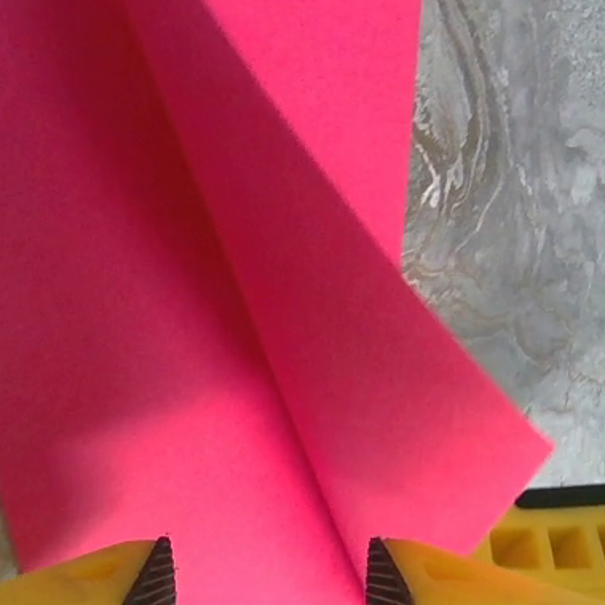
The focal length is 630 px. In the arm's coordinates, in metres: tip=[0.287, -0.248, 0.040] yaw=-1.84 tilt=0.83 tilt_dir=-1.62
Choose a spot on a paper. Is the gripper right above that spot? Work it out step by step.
Paper: at (155, 144)
Going straight down, the gripper lands at: (158, 505)
Gap right in the picture ≈ 0.002 m
Gap up in the picture ≈ 0.061 m
Picture right, in the arm's axes = (cos(yaw), sin(yaw)) = (cos(-1.84), sin(-1.84)) = (-0.266, -0.964)
Picture up, in the arm's axes = (-sin(yaw), cos(yaw)) = (0.964, -0.266)
Move = gap right × picture right + gap up × picture up = 0.002 × (-0.266, -0.964) + 0.061 × (0.964, -0.266) = (0.058, -0.018) m
Target = tip + move = (0.287, -0.248) + (0.058, -0.018) = (0.345, -0.266) m
Length of the move = √(0.058² + (-0.018)²) = 0.061 m
Lined up (within 0.02 m)? 0.061 ≥ 0.02, so no
